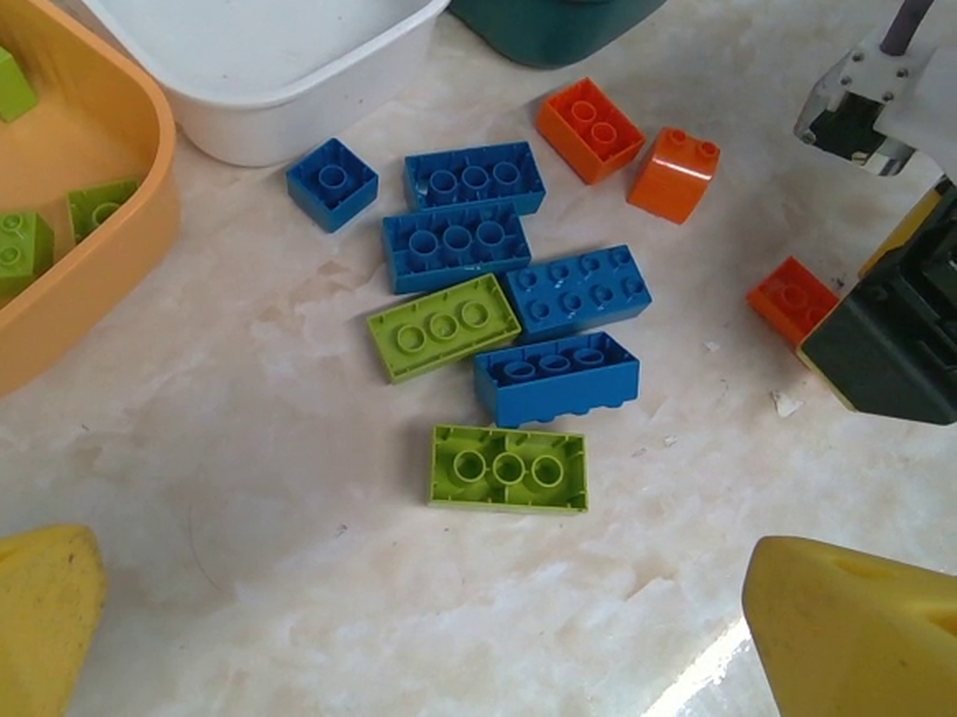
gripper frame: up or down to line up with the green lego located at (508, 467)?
down
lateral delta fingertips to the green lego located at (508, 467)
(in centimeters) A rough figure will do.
4 centimeters right
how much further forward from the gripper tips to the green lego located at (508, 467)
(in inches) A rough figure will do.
6 inches
